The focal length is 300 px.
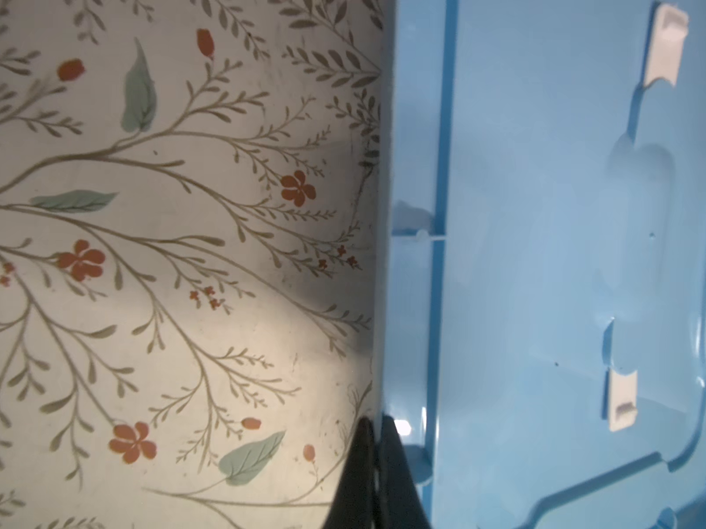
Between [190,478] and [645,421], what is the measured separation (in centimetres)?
22.4

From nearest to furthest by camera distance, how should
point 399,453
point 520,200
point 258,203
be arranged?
point 399,453 < point 520,200 < point 258,203

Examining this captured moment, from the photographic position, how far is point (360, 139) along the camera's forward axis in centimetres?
13.3

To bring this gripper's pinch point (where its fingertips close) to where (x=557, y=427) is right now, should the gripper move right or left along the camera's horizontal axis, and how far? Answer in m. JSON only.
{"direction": "right", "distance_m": 0.086}

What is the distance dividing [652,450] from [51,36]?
0.32 m

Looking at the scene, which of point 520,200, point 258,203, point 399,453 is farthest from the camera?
point 258,203

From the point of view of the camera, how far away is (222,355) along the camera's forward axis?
0.451 feet

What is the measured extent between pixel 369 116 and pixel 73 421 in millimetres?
176

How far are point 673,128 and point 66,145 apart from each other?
25.5 centimetres

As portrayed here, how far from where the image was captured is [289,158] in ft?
0.43

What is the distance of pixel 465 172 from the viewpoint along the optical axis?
0.12 m

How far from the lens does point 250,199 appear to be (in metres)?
0.13

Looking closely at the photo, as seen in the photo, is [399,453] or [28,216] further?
[28,216]

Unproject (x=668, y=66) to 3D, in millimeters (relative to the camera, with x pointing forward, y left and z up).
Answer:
(117, -135, 79)

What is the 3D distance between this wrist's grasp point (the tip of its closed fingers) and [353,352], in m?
0.05

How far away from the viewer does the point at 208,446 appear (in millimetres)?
141

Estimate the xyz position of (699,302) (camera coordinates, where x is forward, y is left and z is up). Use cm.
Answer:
(14.0, -17.8, -1.8)

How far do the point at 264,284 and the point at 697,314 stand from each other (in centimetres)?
21.7

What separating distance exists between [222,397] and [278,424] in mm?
28

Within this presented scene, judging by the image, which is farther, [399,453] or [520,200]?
[520,200]

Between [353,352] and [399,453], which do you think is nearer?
[399,453]

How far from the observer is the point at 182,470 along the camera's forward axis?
0.463 feet

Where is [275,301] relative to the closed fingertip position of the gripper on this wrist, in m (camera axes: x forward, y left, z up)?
(0.044, 0.041, 0.035)

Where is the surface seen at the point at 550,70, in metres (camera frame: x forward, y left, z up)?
(0.107, -0.075, 0.069)

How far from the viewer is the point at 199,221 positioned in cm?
13.1

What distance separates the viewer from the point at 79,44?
4.78 inches

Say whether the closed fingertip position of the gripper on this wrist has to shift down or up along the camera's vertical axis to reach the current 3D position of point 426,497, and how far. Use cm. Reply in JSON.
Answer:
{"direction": "down", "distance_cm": 4.7}
